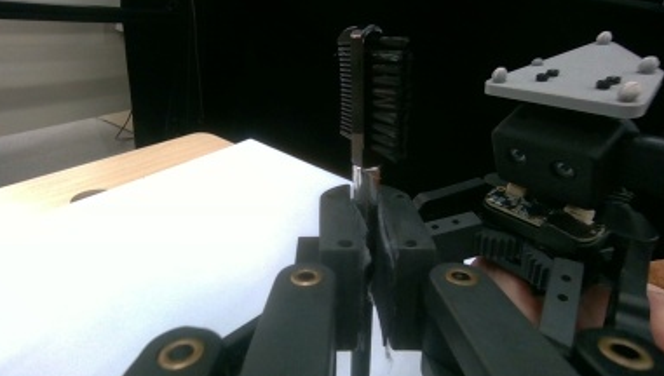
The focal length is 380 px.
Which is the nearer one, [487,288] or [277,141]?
[487,288]

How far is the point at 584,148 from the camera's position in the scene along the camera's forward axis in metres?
0.147

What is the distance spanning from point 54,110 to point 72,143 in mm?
365

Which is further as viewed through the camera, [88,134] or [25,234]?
[88,134]

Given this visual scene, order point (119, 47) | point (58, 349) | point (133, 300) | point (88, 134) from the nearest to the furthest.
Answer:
point (58, 349) → point (133, 300) → point (119, 47) → point (88, 134)

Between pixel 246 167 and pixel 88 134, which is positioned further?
pixel 88 134

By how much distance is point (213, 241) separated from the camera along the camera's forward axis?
0.371 m

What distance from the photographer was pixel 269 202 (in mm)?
454

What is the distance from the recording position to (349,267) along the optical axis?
0.258 feet

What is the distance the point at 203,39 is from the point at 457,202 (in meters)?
1.373

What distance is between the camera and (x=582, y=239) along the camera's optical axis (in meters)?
0.150

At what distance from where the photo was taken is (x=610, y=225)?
15.7 centimetres

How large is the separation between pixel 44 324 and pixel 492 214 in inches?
11.71

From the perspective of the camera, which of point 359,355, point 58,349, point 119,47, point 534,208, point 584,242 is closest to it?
point 359,355

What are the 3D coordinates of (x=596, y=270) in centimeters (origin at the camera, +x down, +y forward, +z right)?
(3.3, 14.9, 10.4)

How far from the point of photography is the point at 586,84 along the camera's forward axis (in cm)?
15.1

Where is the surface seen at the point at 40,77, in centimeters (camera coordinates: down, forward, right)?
(-39.6, 133.2, -104.2)

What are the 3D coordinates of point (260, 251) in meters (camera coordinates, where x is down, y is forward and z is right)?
(0.063, 0.374, -0.071)

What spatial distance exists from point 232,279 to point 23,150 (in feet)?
5.807

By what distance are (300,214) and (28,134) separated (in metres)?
1.787

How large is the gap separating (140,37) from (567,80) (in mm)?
1327

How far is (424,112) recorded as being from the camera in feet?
3.480

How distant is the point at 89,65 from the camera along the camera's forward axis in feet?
4.838
